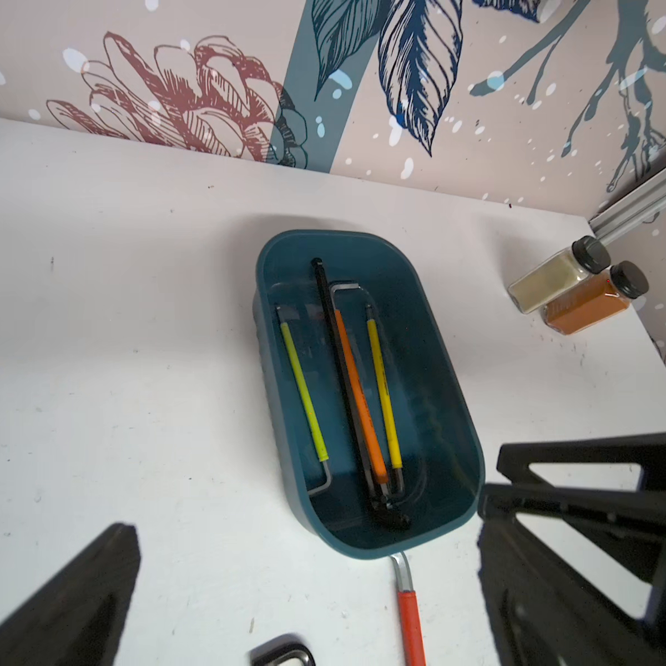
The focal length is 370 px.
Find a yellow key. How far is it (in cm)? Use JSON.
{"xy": [383, 392], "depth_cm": 36.4}
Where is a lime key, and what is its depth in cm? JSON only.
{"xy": [302, 392], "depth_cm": 33.7}
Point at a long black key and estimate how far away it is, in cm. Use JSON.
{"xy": [339, 357], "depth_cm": 34.3}
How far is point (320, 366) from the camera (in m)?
0.36
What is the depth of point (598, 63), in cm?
46.2
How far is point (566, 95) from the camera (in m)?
0.49
